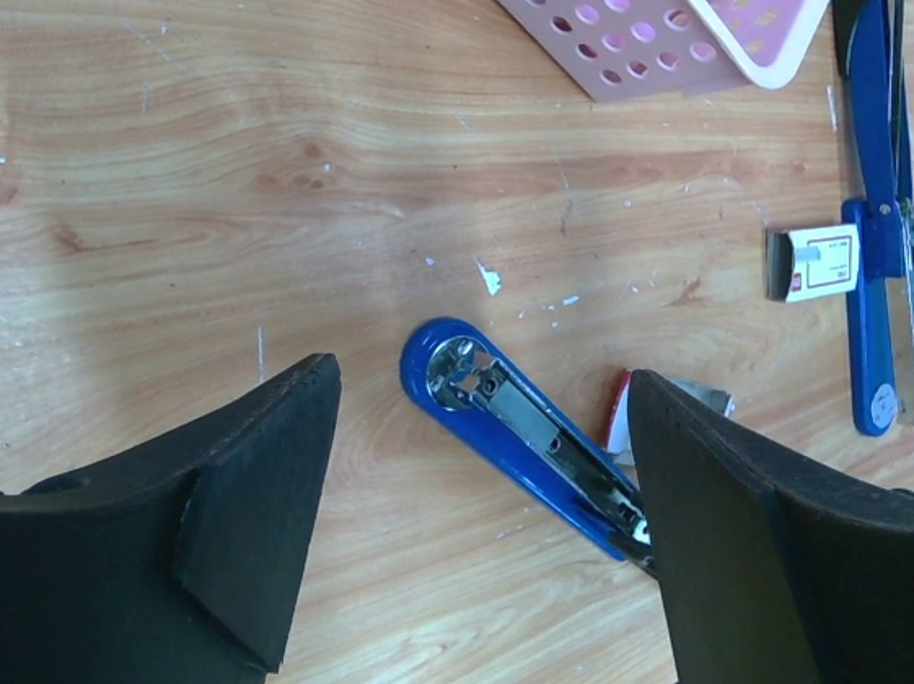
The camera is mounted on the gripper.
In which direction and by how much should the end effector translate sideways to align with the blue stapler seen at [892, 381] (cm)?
25.9 cm to the right

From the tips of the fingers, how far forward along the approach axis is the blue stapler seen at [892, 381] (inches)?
Roughly 5.6 in

